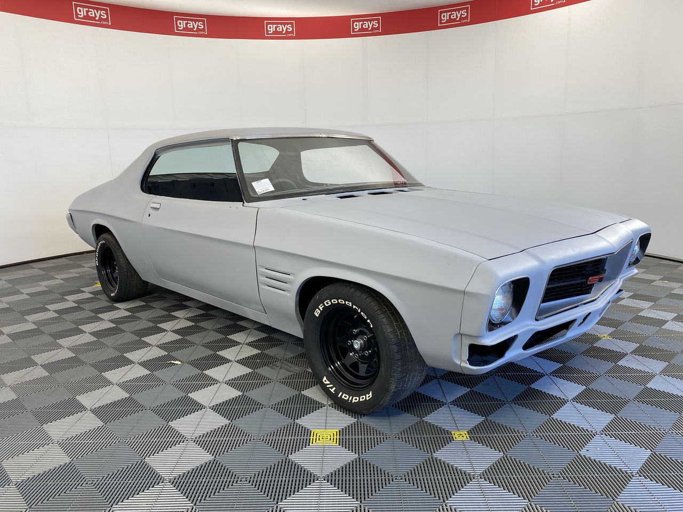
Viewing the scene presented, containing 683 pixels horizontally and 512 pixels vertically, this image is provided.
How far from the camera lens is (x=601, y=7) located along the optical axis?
5.69 metres

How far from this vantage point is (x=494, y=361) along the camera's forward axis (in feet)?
6.42

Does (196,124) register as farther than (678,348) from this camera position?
Yes

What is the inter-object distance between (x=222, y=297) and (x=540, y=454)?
6.37 ft

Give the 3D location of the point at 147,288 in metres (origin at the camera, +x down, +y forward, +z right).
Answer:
(0.28, 4.25, -1.70)

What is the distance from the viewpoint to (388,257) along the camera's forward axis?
2037mm

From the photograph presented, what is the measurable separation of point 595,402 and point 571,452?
0.50 meters

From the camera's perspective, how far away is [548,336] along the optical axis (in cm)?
217

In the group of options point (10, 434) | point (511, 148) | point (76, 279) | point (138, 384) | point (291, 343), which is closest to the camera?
point (10, 434)

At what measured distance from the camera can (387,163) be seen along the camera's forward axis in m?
3.44

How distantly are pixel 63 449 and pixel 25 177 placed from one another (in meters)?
5.10

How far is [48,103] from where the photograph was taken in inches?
240

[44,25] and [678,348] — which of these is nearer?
[678,348]

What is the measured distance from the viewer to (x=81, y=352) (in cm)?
318

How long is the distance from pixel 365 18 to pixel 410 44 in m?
0.77

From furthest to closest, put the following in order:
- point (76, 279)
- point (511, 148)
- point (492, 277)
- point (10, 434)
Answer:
point (511, 148) → point (76, 279) → point (10, 434) → point (492, 277)

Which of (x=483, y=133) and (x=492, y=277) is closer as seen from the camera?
(x=492, y=277)

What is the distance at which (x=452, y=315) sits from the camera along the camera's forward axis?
73.4 inches

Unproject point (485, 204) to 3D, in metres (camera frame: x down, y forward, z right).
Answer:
(-0.28, 2.65, 0.78)

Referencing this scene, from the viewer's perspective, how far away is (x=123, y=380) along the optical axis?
9.11 ft

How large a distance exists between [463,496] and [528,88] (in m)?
5.98

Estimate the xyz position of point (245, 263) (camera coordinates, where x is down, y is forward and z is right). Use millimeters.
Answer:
(40, 2686, -529)

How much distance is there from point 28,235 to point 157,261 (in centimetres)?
384
